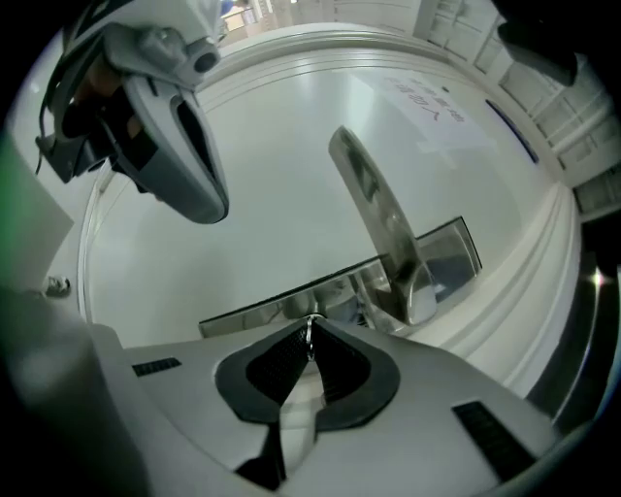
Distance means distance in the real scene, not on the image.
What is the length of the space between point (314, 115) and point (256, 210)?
169 mm

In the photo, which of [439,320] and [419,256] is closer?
[419,256]

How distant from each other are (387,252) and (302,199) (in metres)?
0.106

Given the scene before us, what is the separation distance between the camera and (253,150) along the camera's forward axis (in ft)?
0.564

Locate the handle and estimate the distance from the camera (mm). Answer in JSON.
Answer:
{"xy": [374, 215], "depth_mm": 80}

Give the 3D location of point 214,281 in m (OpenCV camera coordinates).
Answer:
(-0.107, 0.037, 0.143)

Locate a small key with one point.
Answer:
[309,330]

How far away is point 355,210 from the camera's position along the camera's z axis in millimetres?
144

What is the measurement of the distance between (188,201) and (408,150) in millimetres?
238

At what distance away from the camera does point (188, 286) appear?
14.4 cm

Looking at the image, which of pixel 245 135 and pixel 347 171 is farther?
pixel 245 135

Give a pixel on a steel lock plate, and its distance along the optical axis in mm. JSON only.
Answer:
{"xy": [252, 309], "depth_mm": 132}

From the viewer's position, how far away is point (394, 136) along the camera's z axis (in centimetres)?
15.8

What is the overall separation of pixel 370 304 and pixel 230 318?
5.37 inches

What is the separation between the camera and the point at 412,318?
2.67 inches

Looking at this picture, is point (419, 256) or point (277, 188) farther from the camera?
point (277, 188)

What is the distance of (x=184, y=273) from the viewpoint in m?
0.148

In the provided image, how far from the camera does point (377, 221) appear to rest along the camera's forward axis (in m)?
0.079

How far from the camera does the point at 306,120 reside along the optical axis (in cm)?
17.5

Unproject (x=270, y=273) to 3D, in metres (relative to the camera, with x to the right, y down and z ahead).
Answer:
(-0.041, 0.025, 0.140)
